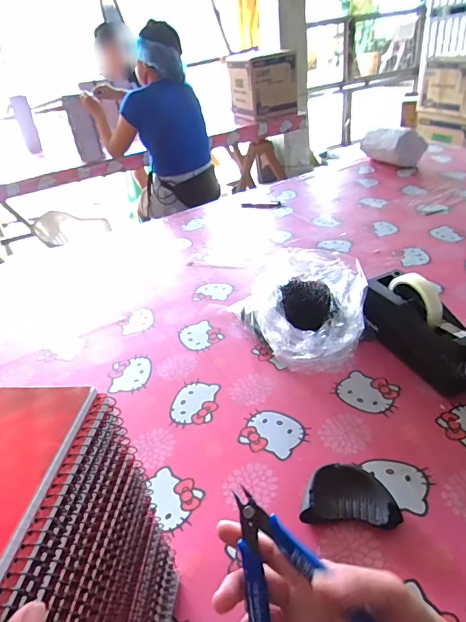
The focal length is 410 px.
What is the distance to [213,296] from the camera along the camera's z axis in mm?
868

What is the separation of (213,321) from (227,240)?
0.37 meters

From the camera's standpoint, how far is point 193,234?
1145 mm

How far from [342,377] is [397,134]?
969 millimetres

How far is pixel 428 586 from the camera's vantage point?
401 mm

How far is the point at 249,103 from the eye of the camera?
2.13 m

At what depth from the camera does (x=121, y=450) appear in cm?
30.0

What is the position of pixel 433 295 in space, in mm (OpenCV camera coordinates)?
(283, -22, 574)

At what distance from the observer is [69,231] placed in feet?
7.83

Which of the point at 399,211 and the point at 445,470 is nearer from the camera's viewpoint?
the point at 445,470

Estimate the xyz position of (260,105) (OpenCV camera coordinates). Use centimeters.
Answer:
(14.3, -108.1, 214.2)

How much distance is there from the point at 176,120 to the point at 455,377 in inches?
59.12

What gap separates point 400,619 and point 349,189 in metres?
1.17

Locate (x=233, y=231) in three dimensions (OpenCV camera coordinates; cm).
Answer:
(0.1, -21.9, 112.3)

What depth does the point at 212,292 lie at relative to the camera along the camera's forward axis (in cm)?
87.7

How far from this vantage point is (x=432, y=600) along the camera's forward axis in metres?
0.39

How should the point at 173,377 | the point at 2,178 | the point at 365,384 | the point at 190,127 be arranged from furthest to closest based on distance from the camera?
the point at 2,178 → the point at 190,127 → the point at 173,377 → the point at 365,384

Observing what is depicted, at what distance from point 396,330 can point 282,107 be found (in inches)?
76.53

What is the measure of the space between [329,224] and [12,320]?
0.80 meters

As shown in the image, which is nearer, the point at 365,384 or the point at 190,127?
the point at 365,384

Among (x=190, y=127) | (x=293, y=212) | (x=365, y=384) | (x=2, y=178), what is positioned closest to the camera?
(x=365, y=384)

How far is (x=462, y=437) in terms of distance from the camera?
521 mm

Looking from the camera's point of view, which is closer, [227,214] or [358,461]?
[358,461]
